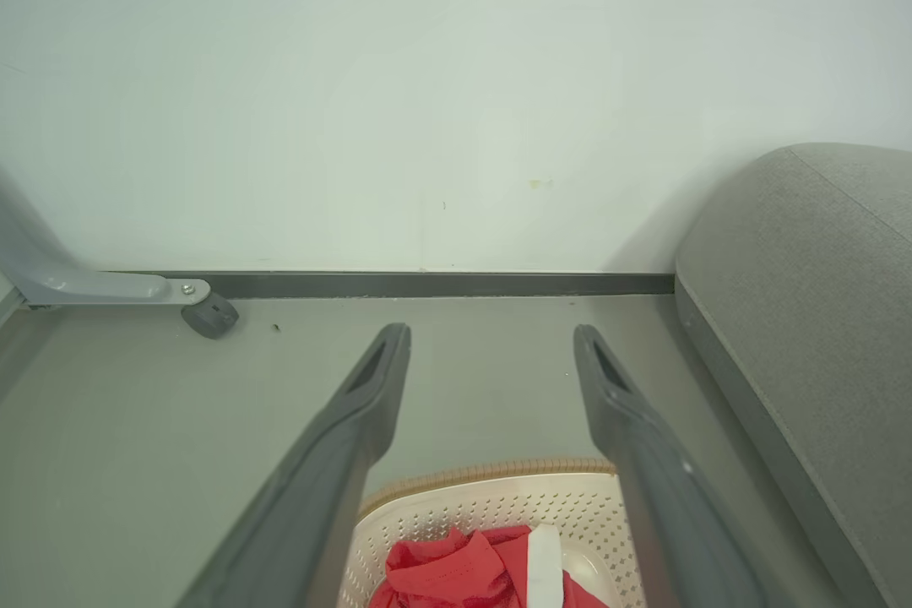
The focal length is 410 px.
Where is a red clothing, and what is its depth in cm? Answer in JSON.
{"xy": [462, 571], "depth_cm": 34.1}
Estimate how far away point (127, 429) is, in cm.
43.9
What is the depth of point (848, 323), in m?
0.385
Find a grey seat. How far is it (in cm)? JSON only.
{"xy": [852, 258], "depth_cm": 38.9}
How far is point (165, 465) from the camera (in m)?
0.422
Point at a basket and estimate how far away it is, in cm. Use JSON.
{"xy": [559, 492], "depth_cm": 37.3}
